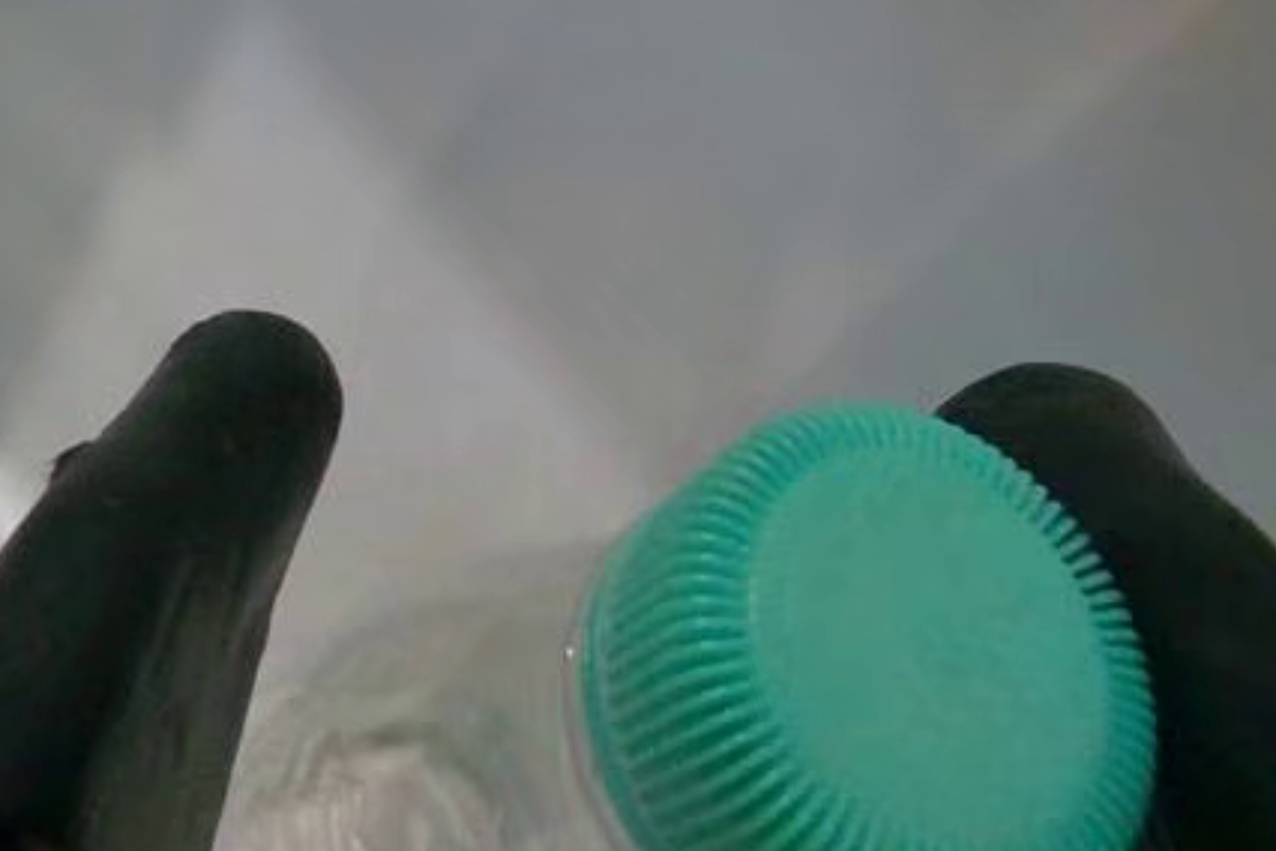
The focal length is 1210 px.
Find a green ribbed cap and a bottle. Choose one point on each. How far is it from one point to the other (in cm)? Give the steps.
Green ribbed cap: at (873, 717), depth: about 6.7 cm
Bottle: at (744, 792), depth: about 6.6 cm
Gap in the image plane: about 0.8 cm
Depth gap = 6.7 - 6.6 = 0.1 cm
Total distance = sqrt(gap in the image plane^2 + depth gap^2) = sqrt(0.8^2 + 0.1^2) = 0.8 cm
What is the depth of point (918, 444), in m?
0.073
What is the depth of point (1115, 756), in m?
0.067
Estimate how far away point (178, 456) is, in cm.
7.8
